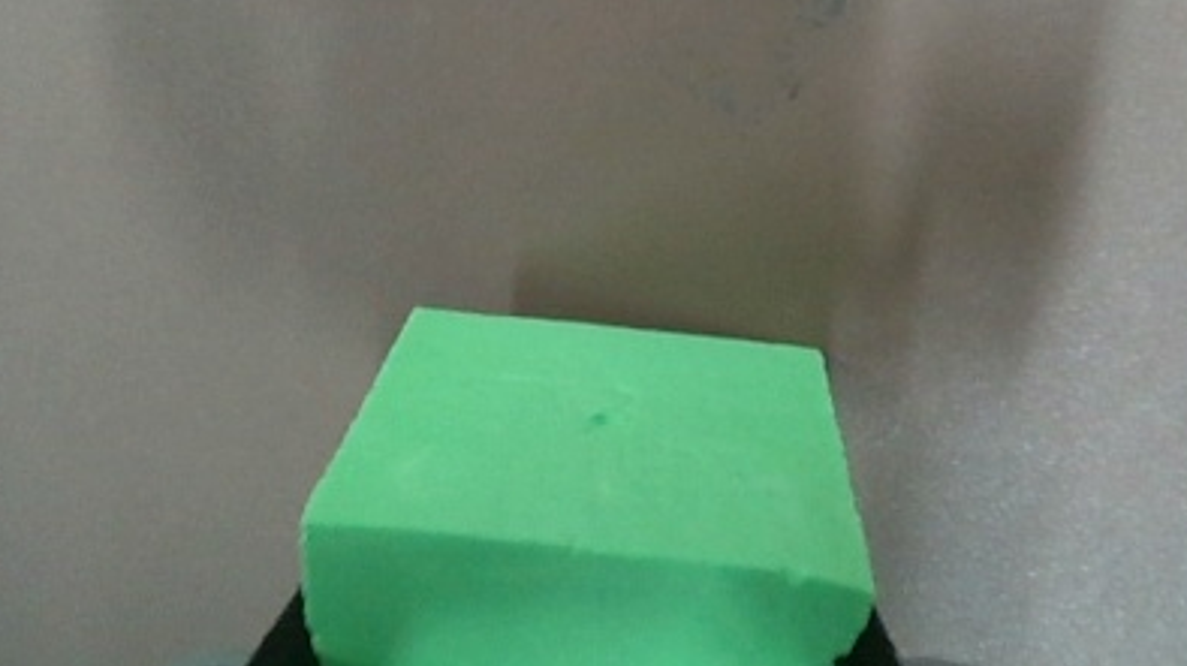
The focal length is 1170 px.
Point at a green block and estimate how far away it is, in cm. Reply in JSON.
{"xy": [588, 589], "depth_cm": 12.0}
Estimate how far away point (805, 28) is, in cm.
16.3
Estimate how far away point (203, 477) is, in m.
0.20
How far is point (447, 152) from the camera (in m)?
0.18
